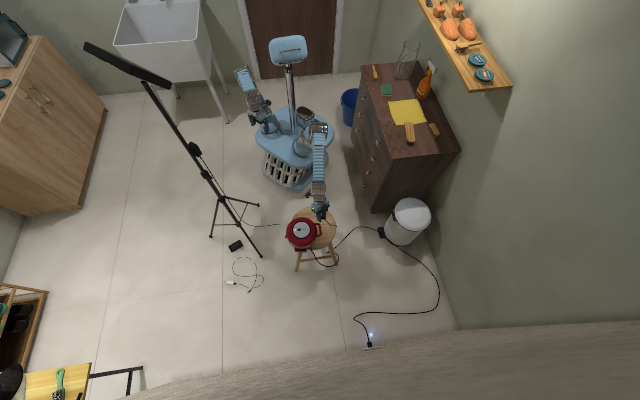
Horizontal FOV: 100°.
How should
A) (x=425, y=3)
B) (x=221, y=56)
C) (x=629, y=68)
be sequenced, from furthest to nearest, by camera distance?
(x=221, y=56) > (x=425, y=3) > (x=629, y=68)

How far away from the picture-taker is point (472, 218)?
1.55m

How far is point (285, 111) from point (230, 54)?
104.7cm

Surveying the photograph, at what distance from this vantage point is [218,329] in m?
1.84

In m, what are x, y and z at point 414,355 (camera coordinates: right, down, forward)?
(0.319, 0.525, 0.916)

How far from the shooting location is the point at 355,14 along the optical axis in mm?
2479

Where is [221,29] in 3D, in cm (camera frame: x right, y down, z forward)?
(-87.6, -151.7, 241.5)

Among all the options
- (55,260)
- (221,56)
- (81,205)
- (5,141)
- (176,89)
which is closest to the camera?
(5,141)

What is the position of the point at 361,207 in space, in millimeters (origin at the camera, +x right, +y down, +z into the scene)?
(347, 63, 2272)

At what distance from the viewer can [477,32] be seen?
1.33 m

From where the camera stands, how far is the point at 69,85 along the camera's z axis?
2225 millimetres

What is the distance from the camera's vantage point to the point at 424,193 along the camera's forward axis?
2.04 metres

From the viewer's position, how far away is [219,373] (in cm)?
172.2

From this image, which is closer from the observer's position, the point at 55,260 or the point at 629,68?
the point at 629,68

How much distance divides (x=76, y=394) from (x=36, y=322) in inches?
41.20

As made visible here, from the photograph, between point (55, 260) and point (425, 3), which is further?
point (55, 260)

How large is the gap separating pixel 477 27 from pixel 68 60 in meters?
3.26

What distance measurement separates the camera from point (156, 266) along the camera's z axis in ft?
6.63

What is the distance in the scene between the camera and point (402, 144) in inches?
61.89

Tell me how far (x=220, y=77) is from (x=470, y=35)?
2214 millimetres

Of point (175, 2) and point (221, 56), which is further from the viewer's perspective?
point (221, 56)

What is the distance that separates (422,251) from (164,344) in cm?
193.0

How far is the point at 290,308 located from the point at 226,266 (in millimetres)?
572
